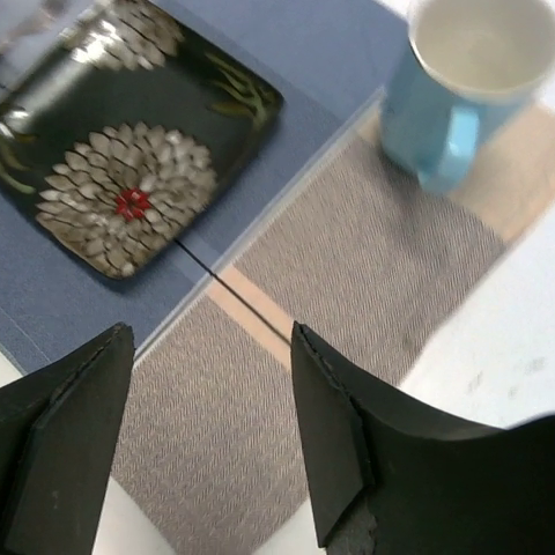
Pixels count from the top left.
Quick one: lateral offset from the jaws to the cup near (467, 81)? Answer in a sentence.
The lateral move that lines the hand up with the cup near (467, 81) is 13.9 centimetres to the right.
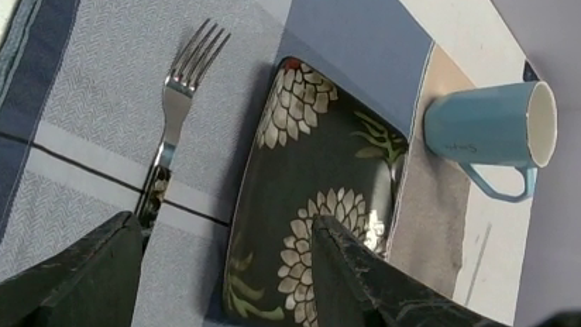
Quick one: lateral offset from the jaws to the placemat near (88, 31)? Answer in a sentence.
The lateral move that lines the hand up with the placemat near (88, 31) is 8.5 centimetres to the left.
